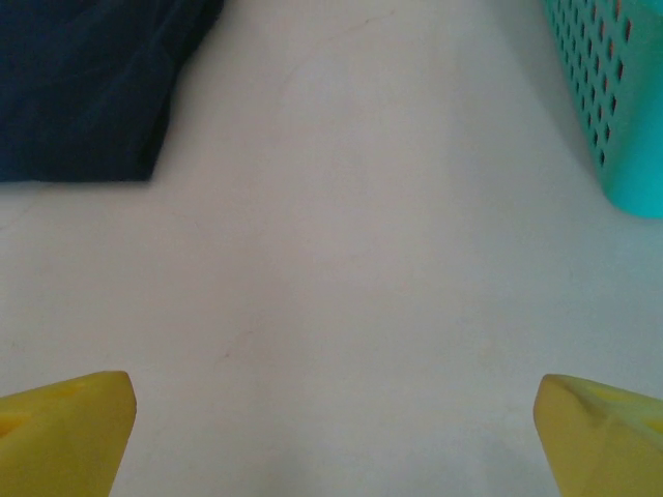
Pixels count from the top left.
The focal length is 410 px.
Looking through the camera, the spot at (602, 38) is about 15.1 centimetres away.
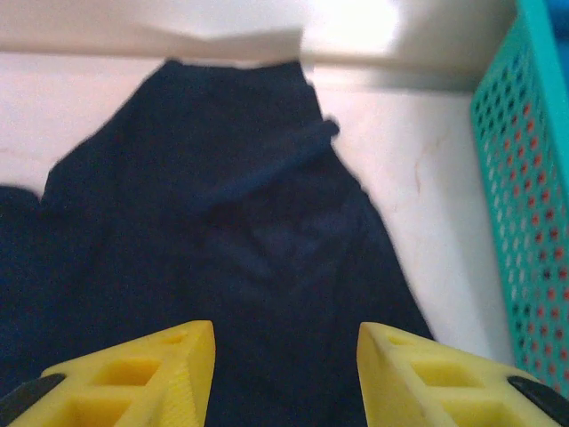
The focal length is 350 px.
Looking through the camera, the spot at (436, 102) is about 28.4 centimetres away.
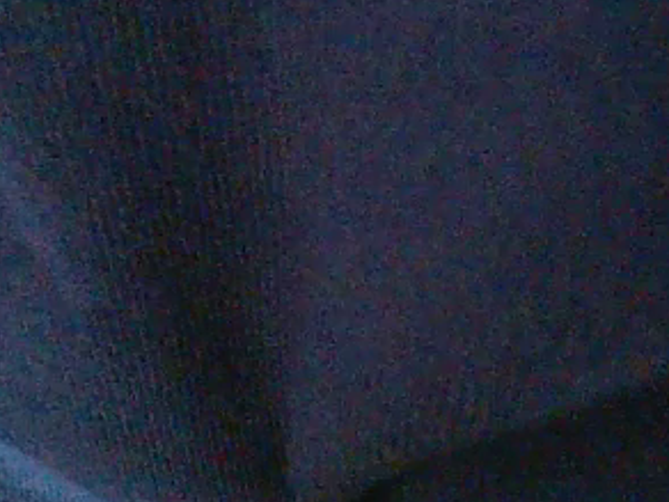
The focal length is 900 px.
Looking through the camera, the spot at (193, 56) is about 8.6 centimetres away.
